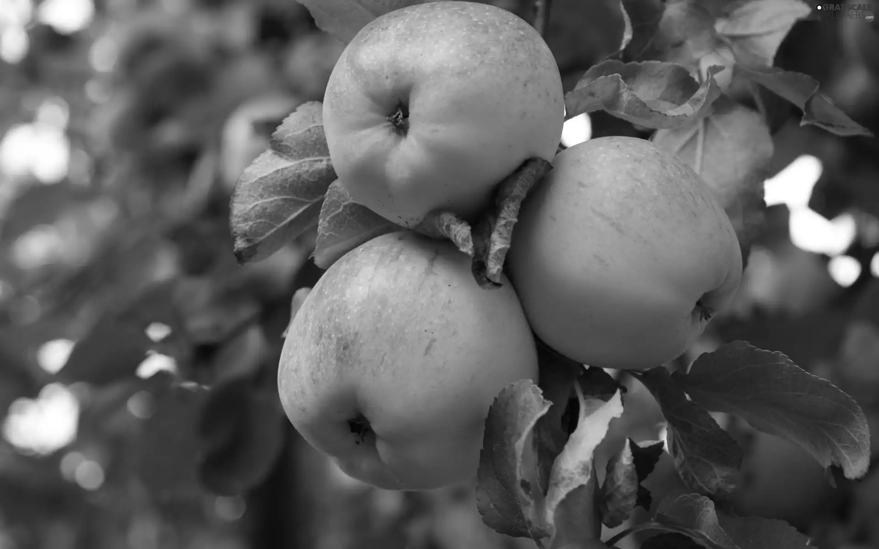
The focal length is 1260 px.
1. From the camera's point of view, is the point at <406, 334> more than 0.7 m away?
No
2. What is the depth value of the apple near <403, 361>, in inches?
The apple near <403, 361> is at a depth of 14.2 in.
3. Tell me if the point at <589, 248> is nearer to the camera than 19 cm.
No
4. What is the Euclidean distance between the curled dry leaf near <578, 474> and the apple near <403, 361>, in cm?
The curled dry leaf near <578, 474> and the apple near <403, 361> sit about 6.0 cm from each other.
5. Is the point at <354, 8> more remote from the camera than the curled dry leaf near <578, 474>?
Yes
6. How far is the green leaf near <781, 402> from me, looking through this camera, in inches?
From where the picture was taken, the green leaf near <781, 402> is about 15.2 in away.
